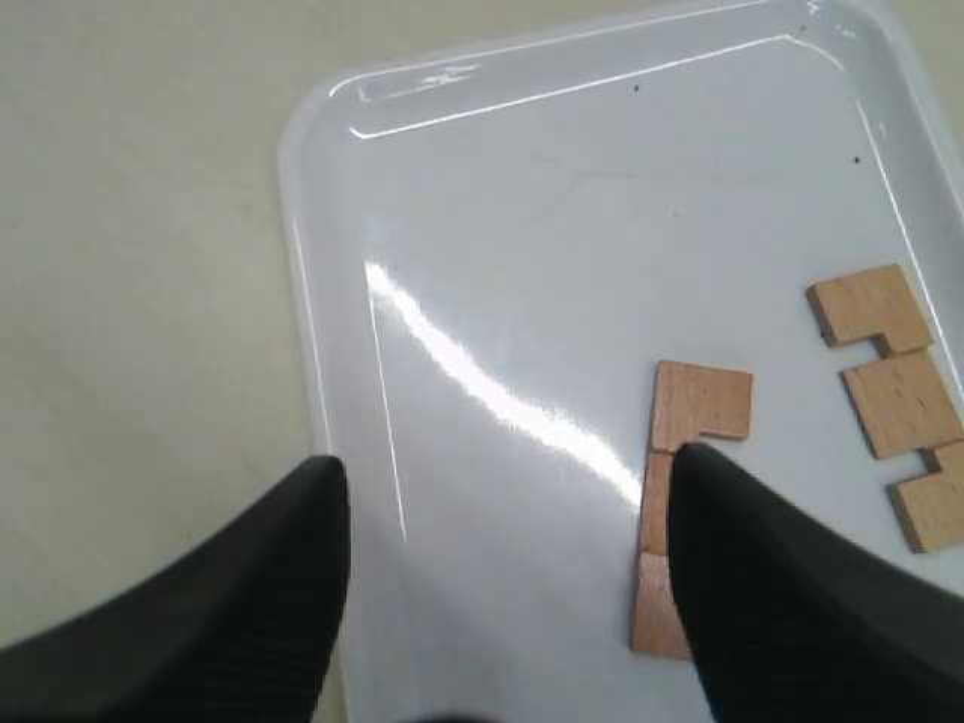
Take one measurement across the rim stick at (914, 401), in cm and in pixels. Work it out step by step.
Real span ≈ 2.6 cm
Endpoints: (860, 424), (945, 389)
Span in pixels = √((945 - 860)² + (424 - 389)²) = 92 px
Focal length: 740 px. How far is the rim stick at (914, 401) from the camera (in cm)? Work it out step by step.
Distance from the camera = focal length · real span / span in pixels = 740 · 2.6 / 92 = 20.9 cm
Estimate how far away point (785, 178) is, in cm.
22.7
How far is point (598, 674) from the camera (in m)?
0.19
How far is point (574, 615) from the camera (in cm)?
19.5
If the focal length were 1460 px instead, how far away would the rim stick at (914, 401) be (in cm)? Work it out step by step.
Distance from the camera = focal length · real span / span in pixels = 1460 · 2.6 / 92 = 41.3 cm
